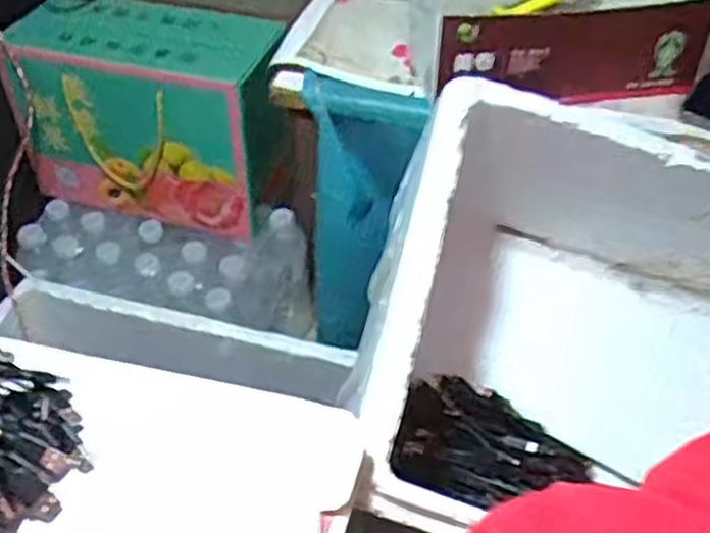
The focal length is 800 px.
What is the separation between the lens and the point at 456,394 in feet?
2.296

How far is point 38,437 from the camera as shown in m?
0.476

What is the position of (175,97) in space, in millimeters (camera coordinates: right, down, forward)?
(-205, -194, 917)

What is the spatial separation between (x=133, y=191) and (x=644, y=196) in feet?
2.137

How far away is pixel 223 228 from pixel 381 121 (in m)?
0.357

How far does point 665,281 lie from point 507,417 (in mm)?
233

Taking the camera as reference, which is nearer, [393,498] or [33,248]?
[393,498]

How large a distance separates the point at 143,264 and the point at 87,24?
11.94 inches

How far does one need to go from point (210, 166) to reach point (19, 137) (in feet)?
0.850

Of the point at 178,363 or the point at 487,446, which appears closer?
the point at 487,446

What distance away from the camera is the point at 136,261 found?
1.035 metres

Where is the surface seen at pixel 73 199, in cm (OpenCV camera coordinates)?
(-37.9, -9.1, 107.5)

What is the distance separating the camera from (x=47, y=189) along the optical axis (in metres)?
1.074

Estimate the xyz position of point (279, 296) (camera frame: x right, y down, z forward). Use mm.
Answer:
(-110, 43, 1151)

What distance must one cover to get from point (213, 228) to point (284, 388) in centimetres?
24.7

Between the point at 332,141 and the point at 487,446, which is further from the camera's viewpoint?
the point at 332,141

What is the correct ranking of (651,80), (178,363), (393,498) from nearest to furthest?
(393,498)
(651,80)
(178,363)

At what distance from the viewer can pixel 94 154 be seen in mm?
1018

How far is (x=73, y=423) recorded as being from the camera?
0.500 meters

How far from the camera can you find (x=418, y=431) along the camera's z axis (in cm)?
68.3

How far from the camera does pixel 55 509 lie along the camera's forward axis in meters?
0.462

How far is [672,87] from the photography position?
0.742m

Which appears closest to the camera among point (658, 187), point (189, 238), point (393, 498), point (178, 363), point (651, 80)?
point (393, 498)
